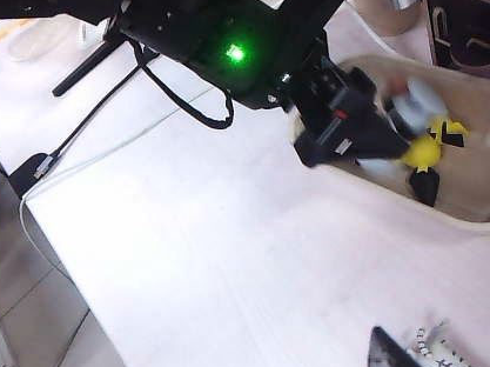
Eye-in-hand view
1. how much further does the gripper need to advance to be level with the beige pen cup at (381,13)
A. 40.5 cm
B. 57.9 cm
A
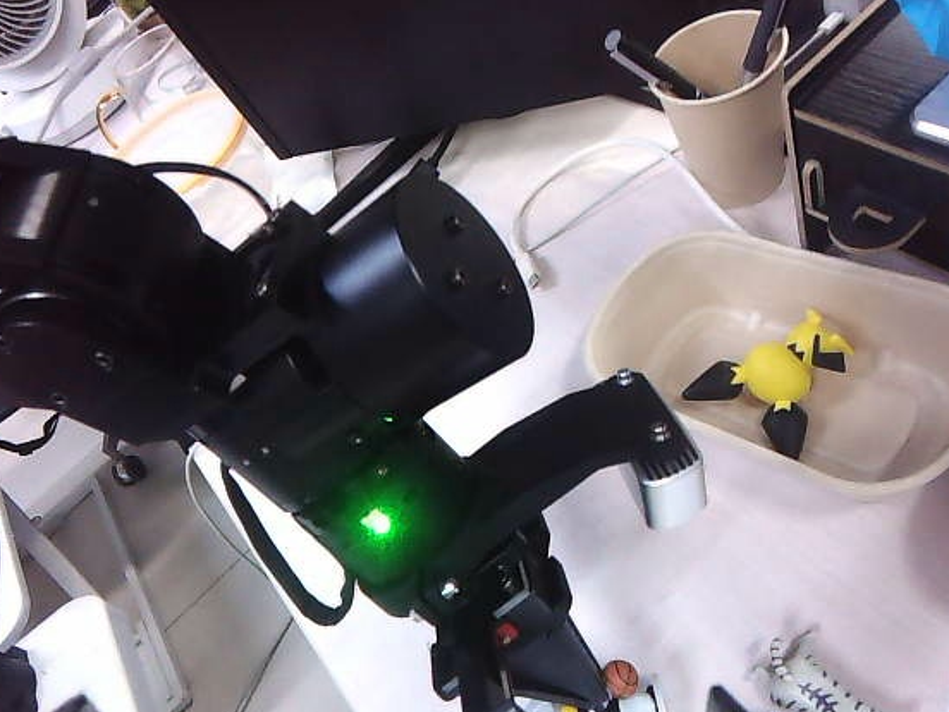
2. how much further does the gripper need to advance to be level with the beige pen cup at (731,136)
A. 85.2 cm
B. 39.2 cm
B
